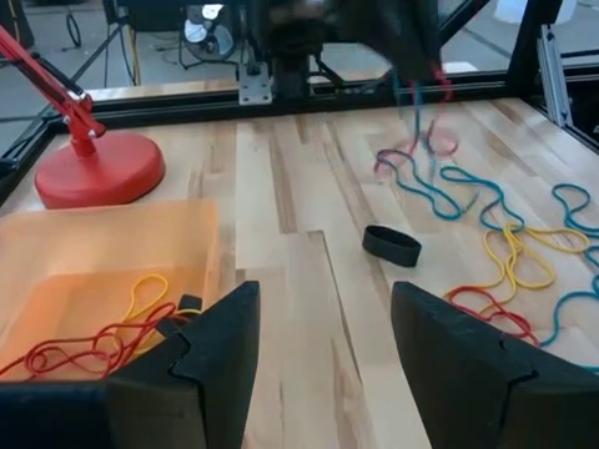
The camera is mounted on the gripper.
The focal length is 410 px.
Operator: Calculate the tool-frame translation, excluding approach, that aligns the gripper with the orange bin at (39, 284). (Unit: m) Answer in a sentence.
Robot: The sideways and vertical offset from the gripper's axis to the orange bin at (39, 284) is 0.236 m to the left and 0.115 m down.
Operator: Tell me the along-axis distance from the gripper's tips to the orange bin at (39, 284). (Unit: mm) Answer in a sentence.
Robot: Moving straight along its axis, the tool tip reaches the level of the orange bin at (39, 284) after 223 mm.
